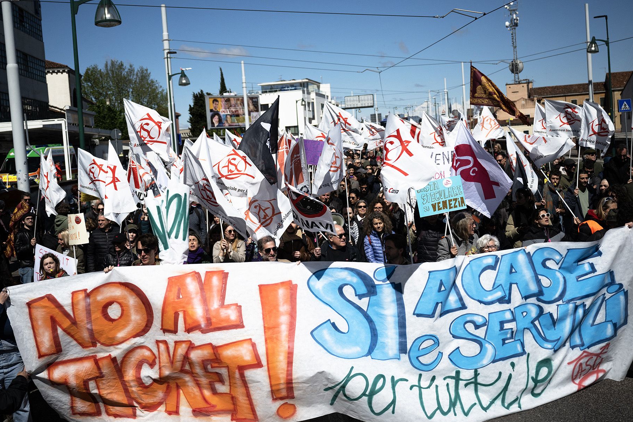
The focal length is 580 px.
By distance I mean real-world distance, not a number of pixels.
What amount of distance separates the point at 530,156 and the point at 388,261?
399 centimetres

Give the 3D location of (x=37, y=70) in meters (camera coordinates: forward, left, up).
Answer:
(38.76, 18.67, 9.40)

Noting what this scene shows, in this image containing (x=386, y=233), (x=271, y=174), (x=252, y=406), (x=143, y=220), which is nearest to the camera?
(x=252, y=406)

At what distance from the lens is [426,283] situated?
452 centimetres

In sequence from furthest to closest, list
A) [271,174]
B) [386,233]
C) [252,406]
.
[386,233]
[271,174]
[252,406]

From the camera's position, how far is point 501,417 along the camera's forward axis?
4.48 meters

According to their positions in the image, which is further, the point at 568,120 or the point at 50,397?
the point at 568,120

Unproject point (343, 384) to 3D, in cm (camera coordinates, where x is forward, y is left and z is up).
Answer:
(435, -20, -130)

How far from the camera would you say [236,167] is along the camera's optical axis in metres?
5.87

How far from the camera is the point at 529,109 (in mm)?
67041

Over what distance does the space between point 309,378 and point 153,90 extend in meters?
72.2

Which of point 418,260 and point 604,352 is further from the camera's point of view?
point 418,260

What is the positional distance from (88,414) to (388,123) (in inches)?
178

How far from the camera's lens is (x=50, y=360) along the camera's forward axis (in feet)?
14.7

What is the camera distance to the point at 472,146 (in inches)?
241

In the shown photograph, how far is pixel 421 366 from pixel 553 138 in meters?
6.21

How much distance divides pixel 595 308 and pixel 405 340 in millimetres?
1682

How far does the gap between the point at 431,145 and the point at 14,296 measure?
600 cm

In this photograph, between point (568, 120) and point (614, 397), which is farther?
point (568, 120)

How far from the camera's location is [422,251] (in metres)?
7.04

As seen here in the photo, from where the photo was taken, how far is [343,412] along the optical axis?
4.38 metres

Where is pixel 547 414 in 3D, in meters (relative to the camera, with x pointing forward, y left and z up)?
(4.47, -1.79, -1.57)

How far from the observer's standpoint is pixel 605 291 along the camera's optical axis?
15.8ft
